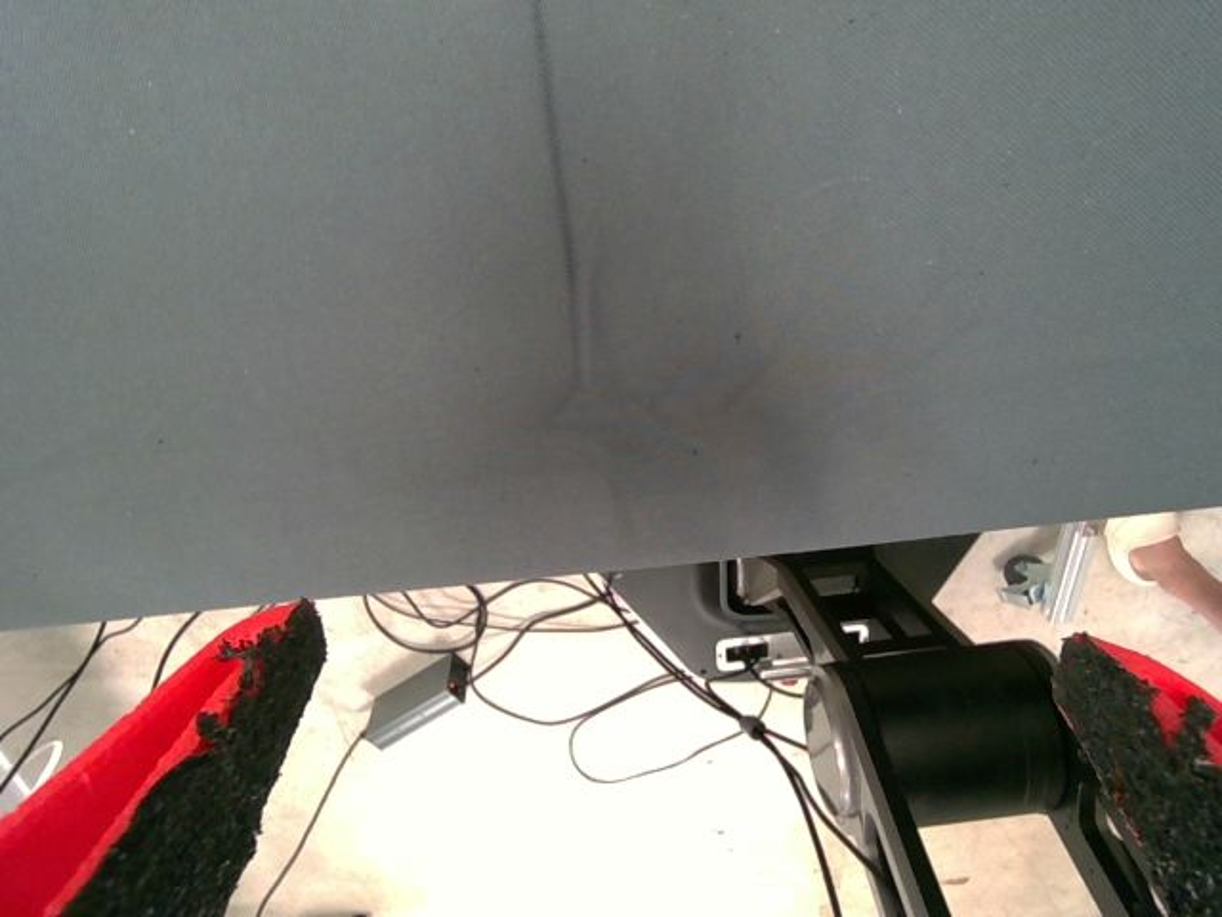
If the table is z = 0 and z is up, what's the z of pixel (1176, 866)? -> 15.8 cm
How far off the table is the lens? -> 20.0 cm
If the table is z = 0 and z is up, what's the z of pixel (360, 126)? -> 0.0 cm
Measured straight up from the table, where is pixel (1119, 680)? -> 14.3 cm
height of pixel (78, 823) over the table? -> 15.8 cm
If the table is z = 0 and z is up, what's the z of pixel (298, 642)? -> 13.2 cm
